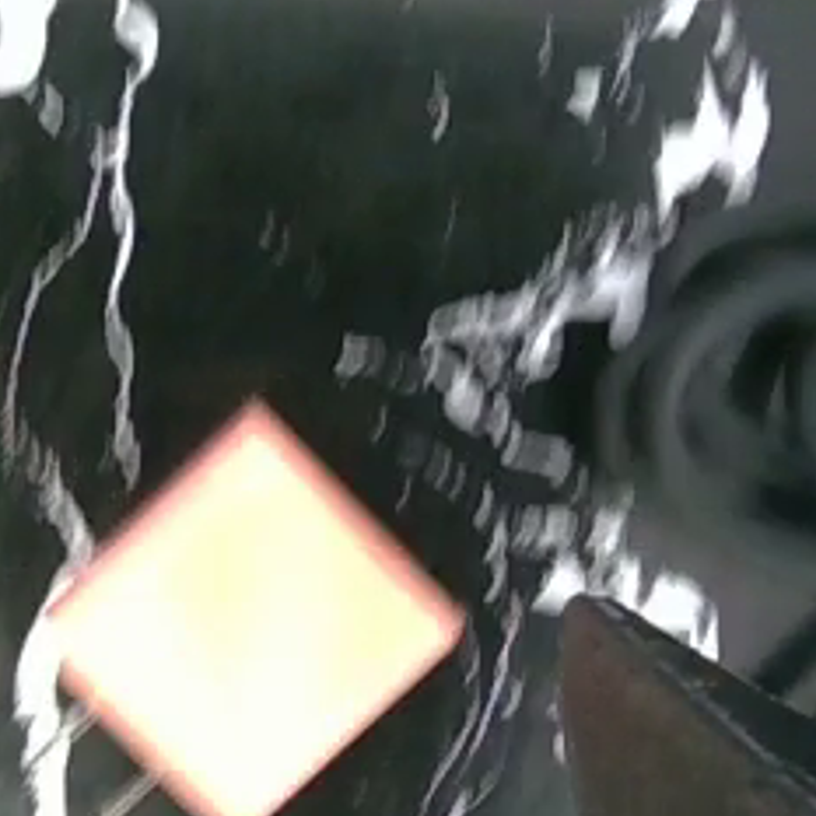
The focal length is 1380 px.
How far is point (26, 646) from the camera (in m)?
0.21
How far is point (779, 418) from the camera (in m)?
0.20
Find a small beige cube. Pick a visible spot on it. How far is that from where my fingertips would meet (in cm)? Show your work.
Where the fingertips would meet: at (239, 628), depth ≈ 14.9 cm
Small beige cube: at (246, 628), depth ≈ 18.5 cm
Forward = object depth - fingertip depth = 18.5 - 14.9 = 3.6 cm
Right of the fingertips ≈ 0.1 cm
Down from the fingertips ≈ 0.5 cm
Straight-line distance = sqrt(forward^2 + right^2 + down^2) = sqrt(3.6^2 + 0.1^2 + 0.5^2) = 3.6 cm
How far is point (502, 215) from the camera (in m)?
0.20
